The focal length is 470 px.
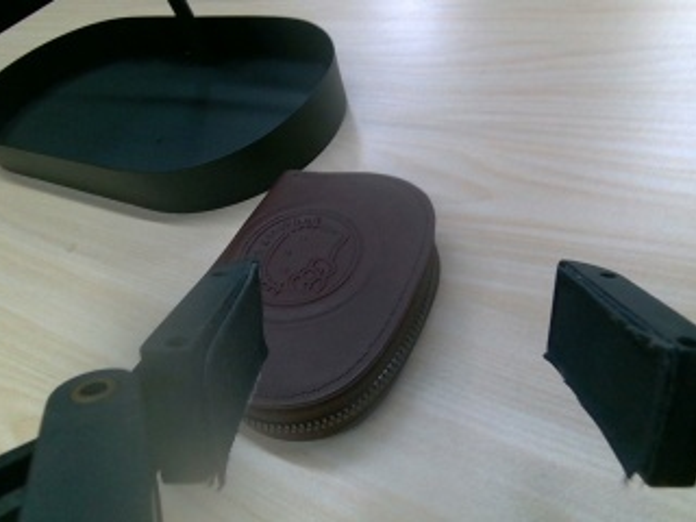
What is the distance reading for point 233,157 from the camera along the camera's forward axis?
0.753 feet

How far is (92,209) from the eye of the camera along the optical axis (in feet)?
0.913

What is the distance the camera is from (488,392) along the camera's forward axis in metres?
0.158

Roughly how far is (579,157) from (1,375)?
0.916 ft

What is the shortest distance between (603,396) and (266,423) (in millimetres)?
105

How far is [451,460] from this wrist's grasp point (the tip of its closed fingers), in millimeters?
69

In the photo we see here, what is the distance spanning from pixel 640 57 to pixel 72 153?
1.173 feet

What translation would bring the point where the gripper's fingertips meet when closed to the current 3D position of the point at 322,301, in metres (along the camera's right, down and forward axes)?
(-0.021, 0.007, 0.052)

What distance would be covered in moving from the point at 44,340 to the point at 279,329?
13.3 centimetres

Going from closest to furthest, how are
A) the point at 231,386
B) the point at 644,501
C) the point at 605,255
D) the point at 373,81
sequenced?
the point at 231,386 → the point at 644,501 → the point at 605,255 → the point at 373,81

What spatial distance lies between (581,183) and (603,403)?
15.0 cm

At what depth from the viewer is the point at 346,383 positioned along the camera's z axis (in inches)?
5.60

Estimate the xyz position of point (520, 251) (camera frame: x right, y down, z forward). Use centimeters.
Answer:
(7.1, -0.4, 19.0)

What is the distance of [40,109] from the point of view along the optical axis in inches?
15.13

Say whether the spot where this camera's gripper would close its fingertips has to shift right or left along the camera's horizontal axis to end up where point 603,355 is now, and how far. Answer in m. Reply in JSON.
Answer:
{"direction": "right", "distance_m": 0.031}

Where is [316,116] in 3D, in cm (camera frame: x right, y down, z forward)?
(-1.6, -7.6, 24.8)

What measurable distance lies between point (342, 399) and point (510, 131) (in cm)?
16.5

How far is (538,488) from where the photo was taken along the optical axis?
137 mm

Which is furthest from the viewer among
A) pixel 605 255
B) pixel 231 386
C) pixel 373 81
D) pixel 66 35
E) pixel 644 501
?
pixel 66 35

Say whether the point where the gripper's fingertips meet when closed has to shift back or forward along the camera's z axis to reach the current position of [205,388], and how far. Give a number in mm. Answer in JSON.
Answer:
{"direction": "back", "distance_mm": 41}

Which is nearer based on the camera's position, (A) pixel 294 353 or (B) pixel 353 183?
(A) pixel 294 353

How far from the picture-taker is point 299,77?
31.4cm

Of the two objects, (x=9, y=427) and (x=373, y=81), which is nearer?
(x=9, y=427)

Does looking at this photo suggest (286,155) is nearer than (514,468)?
No

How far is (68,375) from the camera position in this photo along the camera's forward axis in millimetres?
206

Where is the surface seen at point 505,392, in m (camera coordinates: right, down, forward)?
(0.053, 0.044, 0.156)

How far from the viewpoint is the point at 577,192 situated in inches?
7.96
